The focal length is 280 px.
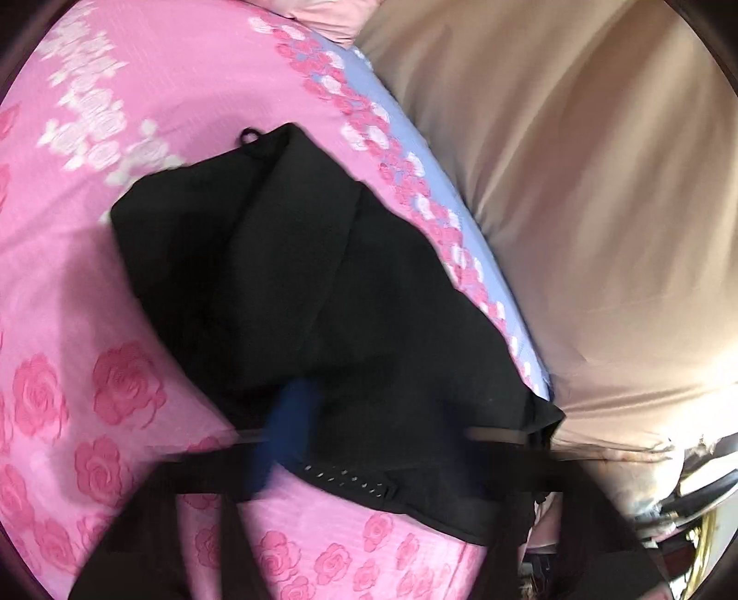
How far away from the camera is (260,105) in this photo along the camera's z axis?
17.8 cm

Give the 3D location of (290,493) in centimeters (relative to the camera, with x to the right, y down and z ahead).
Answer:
(-4.6, 10.8, 13.7)

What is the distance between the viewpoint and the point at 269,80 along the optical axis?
0.189 m

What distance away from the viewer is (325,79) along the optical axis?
25.8 centimetres

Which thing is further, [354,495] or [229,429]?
[354,495]

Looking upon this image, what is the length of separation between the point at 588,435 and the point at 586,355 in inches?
15.38

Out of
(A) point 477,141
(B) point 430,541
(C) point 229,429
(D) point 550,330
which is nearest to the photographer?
(C) point 229,429

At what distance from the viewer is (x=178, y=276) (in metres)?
0.106

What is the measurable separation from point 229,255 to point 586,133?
0.457m

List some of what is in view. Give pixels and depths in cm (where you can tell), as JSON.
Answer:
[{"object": "sheet", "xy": [69, 258]}, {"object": "beige cloth backdrop", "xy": [576, 184], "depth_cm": 31.7}, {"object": "pants", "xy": [295, 295], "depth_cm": 13.5}]

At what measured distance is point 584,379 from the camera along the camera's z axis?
552 millimetres

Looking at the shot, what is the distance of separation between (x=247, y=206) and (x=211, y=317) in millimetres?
58

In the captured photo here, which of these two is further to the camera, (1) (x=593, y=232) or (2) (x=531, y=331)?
(2) (x=531, y=331)

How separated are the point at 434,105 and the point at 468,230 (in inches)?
8.81

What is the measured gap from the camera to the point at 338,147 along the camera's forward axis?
241mm

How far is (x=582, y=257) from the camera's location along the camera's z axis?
1.244 ft

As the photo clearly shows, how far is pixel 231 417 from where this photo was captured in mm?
114

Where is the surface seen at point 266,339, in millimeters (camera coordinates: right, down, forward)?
(-46, 14, 121)
